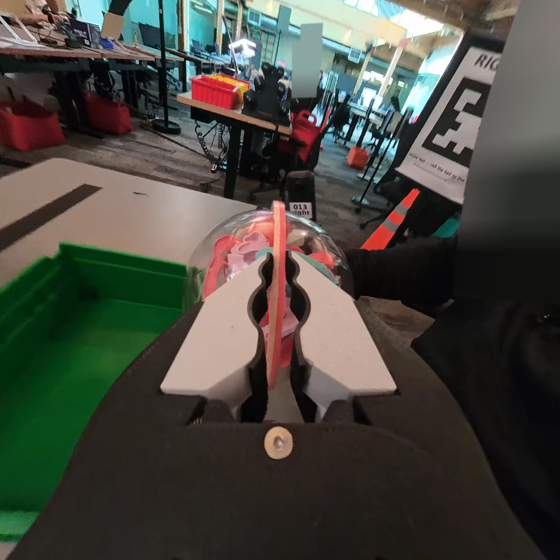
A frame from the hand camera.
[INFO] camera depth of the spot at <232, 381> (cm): 6.6
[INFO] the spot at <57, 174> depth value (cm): 64.5
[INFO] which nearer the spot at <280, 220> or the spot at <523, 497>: spot at <280, 220>
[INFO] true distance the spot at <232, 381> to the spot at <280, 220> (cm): 10.4
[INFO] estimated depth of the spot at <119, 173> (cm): 73.1
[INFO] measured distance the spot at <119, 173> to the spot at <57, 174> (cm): 14.6
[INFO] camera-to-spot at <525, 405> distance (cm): 25.4
